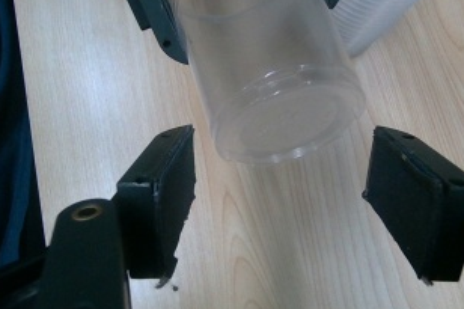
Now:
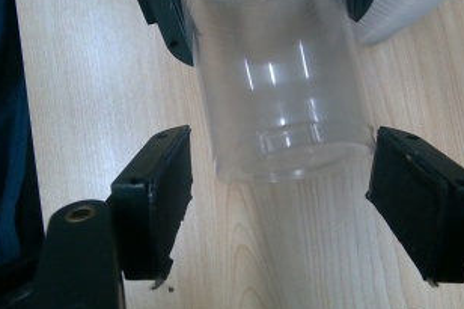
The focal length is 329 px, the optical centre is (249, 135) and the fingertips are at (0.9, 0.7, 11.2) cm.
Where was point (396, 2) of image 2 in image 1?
[365, 16]
